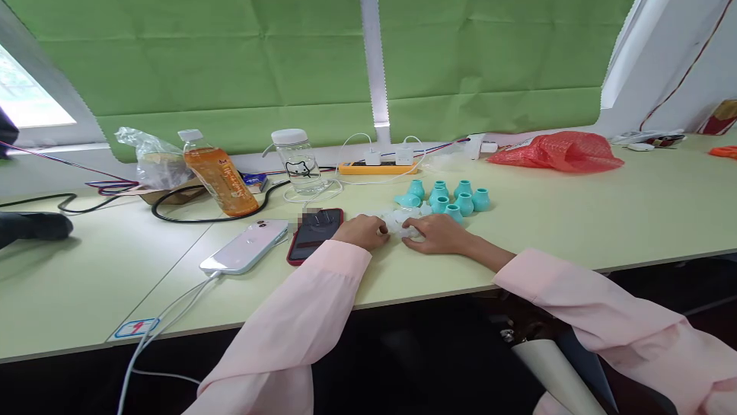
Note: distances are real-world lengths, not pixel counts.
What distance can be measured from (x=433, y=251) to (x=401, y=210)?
141 millimetres

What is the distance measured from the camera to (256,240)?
1.407ft

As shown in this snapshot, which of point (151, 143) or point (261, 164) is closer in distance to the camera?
point (151, 143)

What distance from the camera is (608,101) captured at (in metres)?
0.699

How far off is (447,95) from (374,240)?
0.588m

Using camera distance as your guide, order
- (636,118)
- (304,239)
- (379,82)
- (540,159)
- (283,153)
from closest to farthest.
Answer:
1. (304,239)
2. (283,153)
3. (540,159)
4. (379,82)
5. (636,118)

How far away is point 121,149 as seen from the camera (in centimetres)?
68.2

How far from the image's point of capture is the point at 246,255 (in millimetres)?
399

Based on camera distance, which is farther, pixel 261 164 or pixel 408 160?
pixel 261 164

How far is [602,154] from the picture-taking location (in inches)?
20.79

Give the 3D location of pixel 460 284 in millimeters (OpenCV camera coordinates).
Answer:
(119, 130, 301)

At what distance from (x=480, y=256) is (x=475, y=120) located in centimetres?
59.3

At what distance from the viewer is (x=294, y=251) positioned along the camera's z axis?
0.386 meters

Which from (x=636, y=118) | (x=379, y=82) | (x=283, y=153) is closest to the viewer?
(x=283, y=153)

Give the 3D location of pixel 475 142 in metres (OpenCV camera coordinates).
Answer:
(0.315, -0.254, 0.682)

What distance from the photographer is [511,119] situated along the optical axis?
0.697 m

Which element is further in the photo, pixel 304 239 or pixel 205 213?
pixel 205 213

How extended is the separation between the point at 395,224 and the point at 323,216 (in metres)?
0.142

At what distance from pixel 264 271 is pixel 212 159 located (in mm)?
274

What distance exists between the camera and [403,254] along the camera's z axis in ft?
1.180

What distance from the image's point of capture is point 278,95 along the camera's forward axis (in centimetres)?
64.2

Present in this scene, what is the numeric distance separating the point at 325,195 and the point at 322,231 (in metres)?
0.175

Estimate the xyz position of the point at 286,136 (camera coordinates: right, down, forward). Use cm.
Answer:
(-16.2, -18.8, 50.0)
